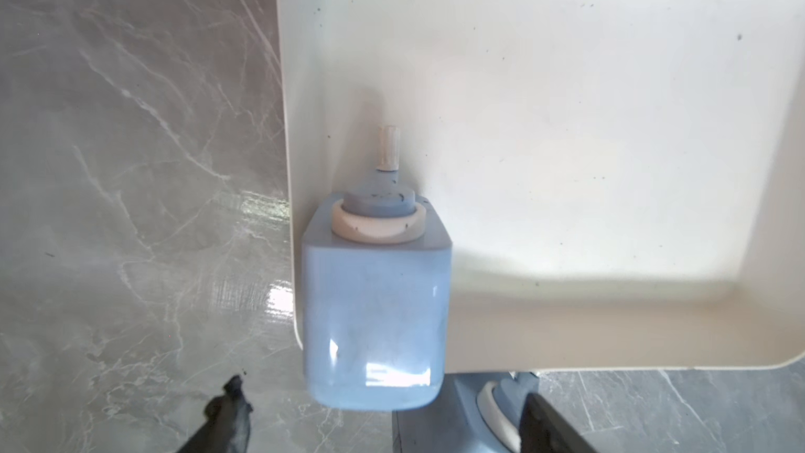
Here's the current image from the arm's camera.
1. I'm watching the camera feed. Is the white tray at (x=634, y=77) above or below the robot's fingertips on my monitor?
above
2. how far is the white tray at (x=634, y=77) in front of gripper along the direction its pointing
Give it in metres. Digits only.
0.128
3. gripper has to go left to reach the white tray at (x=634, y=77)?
no
